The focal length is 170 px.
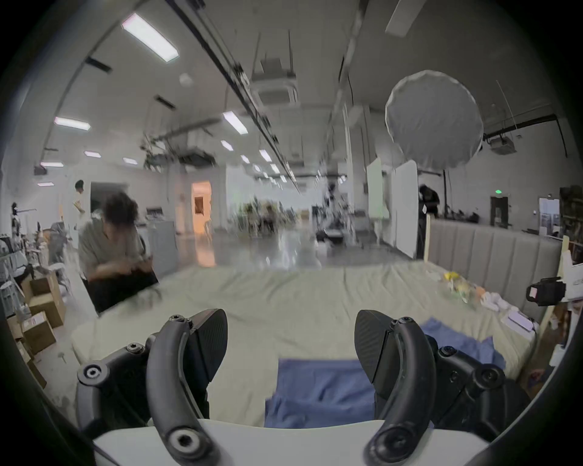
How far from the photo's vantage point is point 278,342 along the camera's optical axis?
49.0 centimetres

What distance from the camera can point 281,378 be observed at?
0.345m

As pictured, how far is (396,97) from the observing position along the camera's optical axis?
2.827ft

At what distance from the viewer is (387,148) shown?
5794 mm

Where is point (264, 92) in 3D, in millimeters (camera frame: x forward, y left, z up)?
(2649, 528, 2794)

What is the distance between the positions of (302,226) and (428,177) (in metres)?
6.768

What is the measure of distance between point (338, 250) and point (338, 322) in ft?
10.788

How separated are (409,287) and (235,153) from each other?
8275 mm

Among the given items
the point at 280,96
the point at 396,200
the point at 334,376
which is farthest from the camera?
the point at 396,200

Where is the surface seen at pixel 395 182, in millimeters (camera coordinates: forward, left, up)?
(3262, -2291, 1125)

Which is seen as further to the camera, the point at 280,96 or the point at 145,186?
the point at 145,186

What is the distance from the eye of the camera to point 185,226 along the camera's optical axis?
679.0 cm

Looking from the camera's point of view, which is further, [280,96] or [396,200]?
[396,200]

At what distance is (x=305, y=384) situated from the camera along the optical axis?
12.78 inches

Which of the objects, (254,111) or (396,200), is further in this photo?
(254,111)

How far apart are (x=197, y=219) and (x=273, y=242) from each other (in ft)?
14.136

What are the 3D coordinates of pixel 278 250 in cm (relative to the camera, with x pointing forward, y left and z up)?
(392.8, 30.6, -38.7)

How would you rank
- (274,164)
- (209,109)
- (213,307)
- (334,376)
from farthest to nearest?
1. (274,164)
2. (209,109)
3. (213,307)
4. (334,376)

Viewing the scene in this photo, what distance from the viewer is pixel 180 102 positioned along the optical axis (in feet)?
14.138

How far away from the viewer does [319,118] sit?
639.7 centimetres

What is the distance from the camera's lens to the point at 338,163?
7.523 meters

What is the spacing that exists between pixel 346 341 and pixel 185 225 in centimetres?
803.9

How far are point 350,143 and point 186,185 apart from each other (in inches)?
280.36
